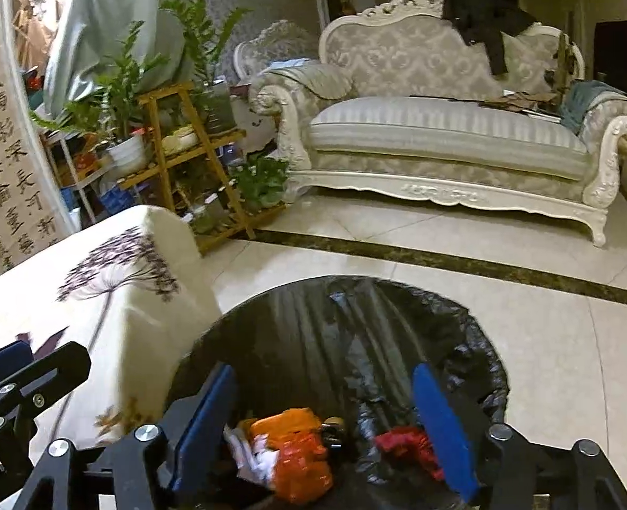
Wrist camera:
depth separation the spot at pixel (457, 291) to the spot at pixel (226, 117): 205 mm
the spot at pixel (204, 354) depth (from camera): 290 mm
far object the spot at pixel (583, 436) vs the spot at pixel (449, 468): The spot at pixel (583, 436)
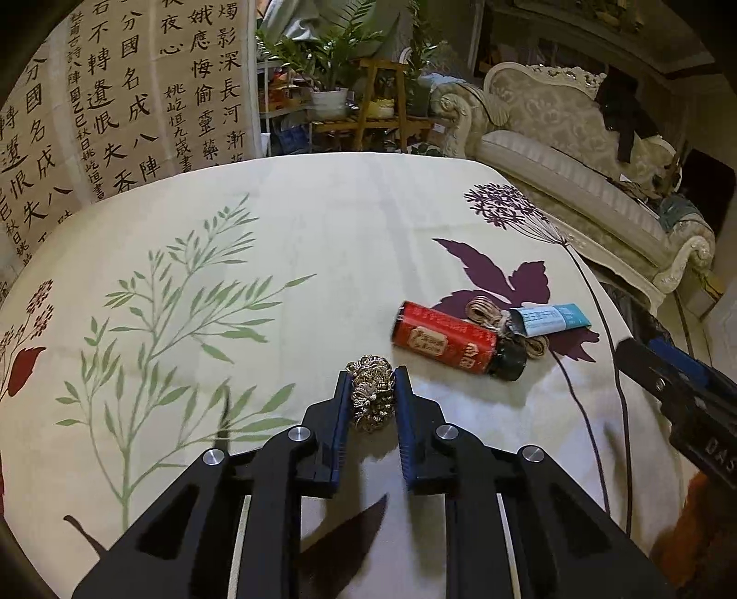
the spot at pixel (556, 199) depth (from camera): 1176 mm
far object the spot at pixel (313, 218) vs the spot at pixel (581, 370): The spot at pixel (313, 218)
